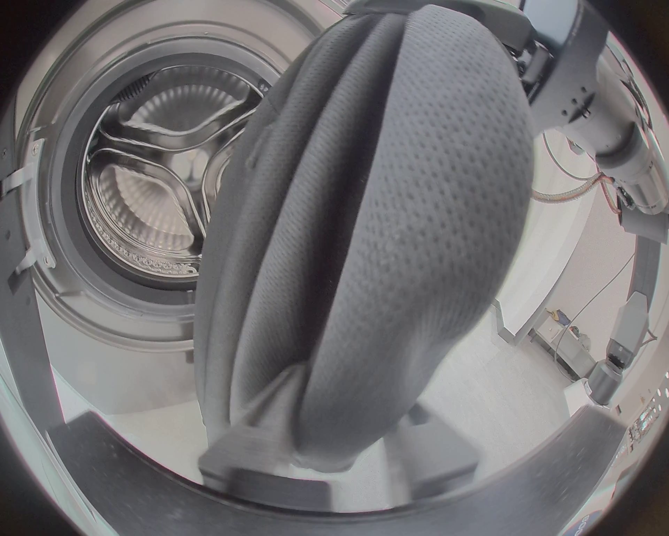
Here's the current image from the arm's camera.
The point at (227, 127) lies at roughly 307mm from the camera.
The segment joining the point at (484, 366) and the point at (227, 127) has a length of 1512mm.
The camera sees the point at (203, 199) at a depth of 361mm.
Along the camera's viewing axis, the point at (493, 326) is 1321mm out.
Comparing the point at (210, 199) with the point at (484, 366), the object at greater depth is the point at (484, 366).
